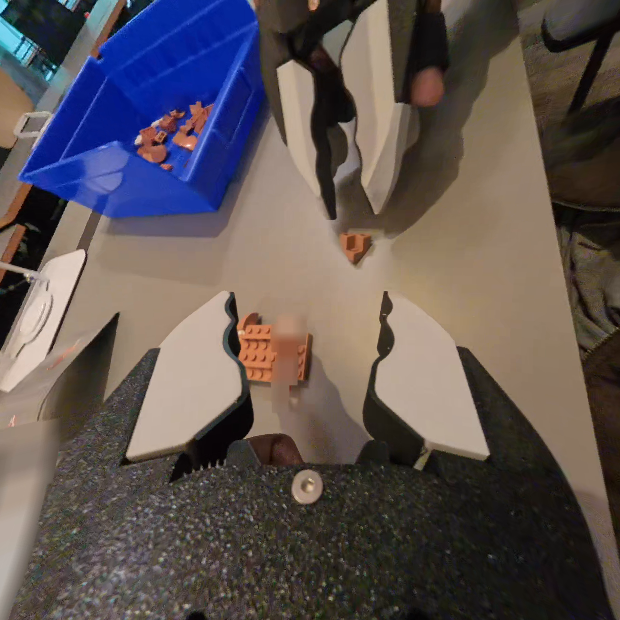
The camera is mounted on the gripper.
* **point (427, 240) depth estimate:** 17.0cm.
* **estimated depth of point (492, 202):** 15.9cm.
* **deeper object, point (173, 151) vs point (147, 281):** Point (173, 151).
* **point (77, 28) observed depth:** 212.3cm.
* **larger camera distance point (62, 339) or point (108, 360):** Point (62, 339).
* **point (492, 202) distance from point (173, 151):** 42.2cm.
